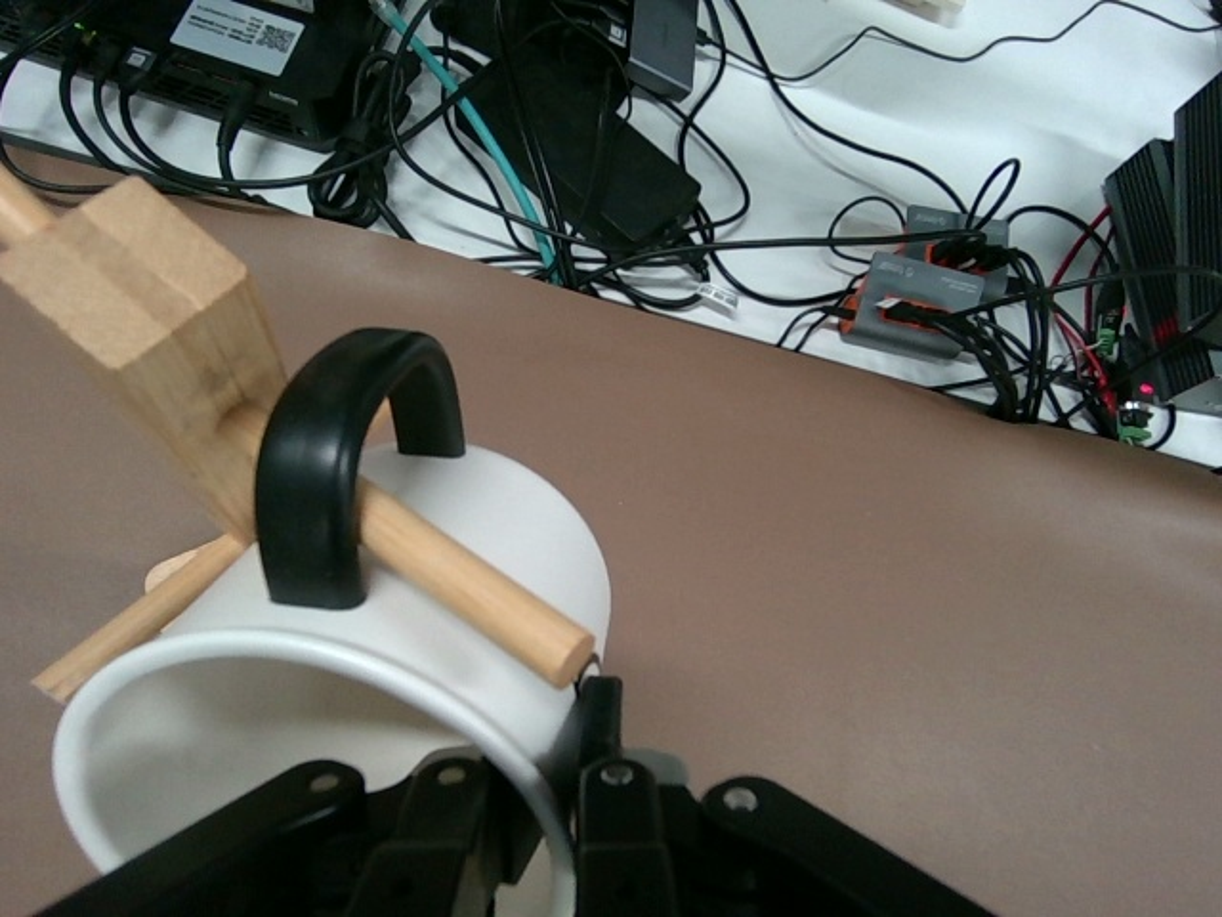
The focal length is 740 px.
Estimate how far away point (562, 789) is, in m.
0.13
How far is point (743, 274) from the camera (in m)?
0.58
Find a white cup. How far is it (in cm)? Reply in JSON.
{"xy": [252, 688], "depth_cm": 17.7}
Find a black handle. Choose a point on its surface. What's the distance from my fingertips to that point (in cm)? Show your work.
Where the fingertips would meet: at (570, 746), depth ~ 16.4 cm
Black handle: at (325, 411), depth ~ 11.3 cm
Ahead = object depth - fingertip depth = 11.3 - 16.4 = -5.1 cm
Right of the fingertips ~ -3.4 cm
Down from the fingertips ~ -7.1 cm
Straight-line distance = sqrt(ahead**2 + right**2 + down**2) = sqrt((-5.1)**2 + (-3.4)**2 + (-7.1)**2) = 9.4 cm
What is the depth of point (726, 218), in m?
0.59
